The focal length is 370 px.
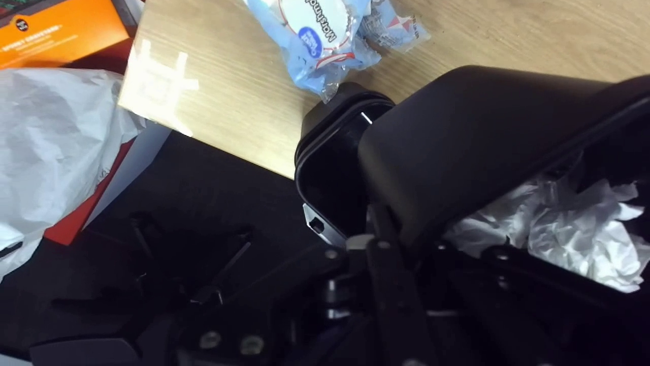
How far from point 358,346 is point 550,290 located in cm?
6.1

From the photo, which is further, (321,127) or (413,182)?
(321,127)

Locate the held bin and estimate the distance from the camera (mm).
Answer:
(483, 147), 139 mm

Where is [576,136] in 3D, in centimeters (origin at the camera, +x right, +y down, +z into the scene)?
(7.7, -1.5, 11.4)

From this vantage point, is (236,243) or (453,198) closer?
(453,198)

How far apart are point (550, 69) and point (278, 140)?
41.1 cm

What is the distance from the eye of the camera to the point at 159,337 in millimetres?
1007

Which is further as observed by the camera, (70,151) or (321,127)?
(70,151)

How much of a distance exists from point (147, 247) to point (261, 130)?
1.075m

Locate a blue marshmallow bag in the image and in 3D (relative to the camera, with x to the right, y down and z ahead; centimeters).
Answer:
[320,40], at (-0.5, -16.6, 42.9)

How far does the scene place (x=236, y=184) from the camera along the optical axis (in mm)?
1441

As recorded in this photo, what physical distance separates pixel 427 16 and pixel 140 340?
99.8 cm

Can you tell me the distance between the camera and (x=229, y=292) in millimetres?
1635

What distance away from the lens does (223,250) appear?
1449 millimetres

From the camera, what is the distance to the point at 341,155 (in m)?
0.378

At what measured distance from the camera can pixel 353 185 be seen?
1.278 ft

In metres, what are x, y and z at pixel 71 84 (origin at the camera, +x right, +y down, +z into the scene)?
(-0.411, -0.163, 0.604)

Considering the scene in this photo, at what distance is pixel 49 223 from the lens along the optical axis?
22.00 inches

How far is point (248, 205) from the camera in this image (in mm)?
1476
